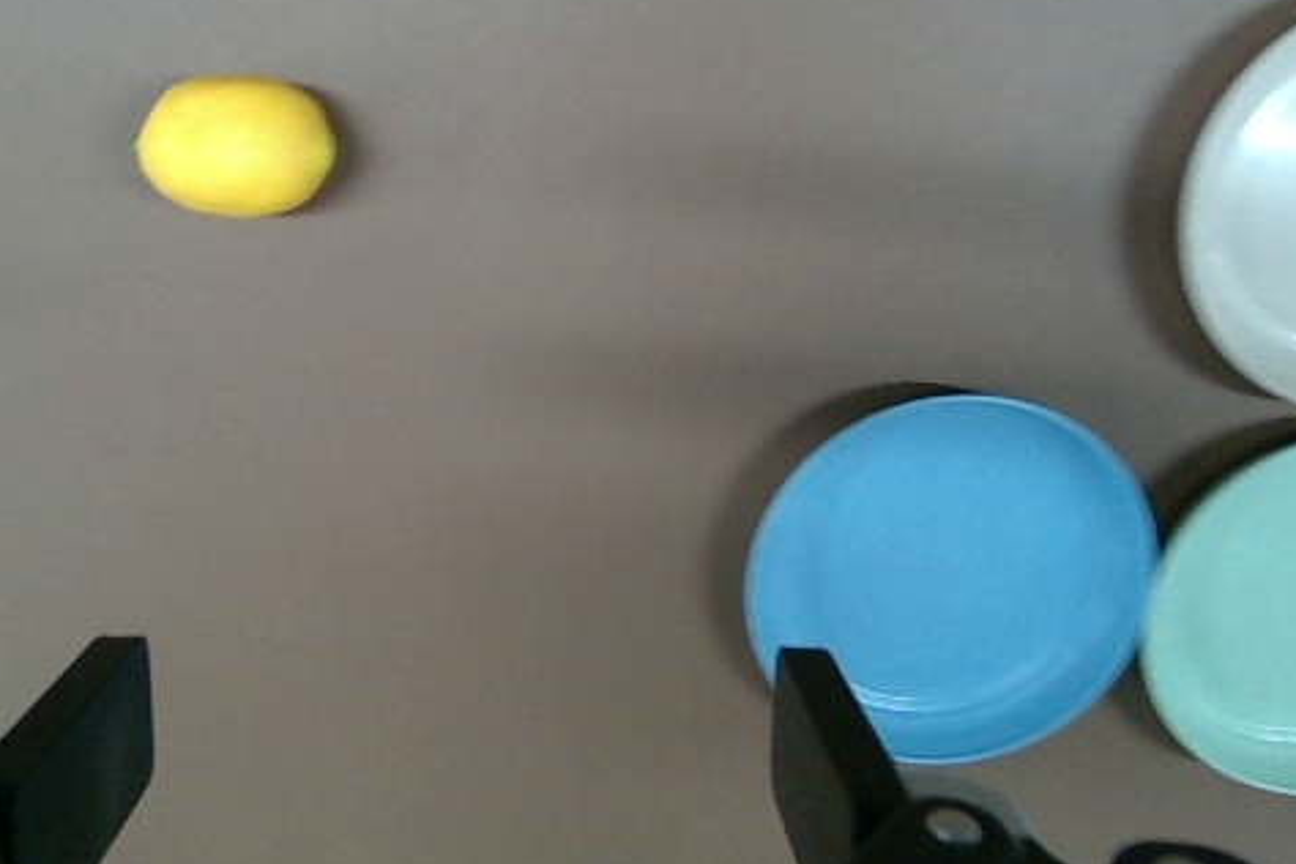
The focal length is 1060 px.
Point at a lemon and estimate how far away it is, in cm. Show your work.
Location: (239, 149)
Edges: (138, 147), (334, 147)
Size in pixels = 334 - 138 = 196 px
Actual size ≈ 8.6 cm
Distance from the camera = focal length · actual size / size in pixels = 1060 · 8.6 / 196 = 46.5 cm
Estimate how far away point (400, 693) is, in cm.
56.1
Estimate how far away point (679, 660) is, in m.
0.554
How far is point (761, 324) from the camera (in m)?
0.517
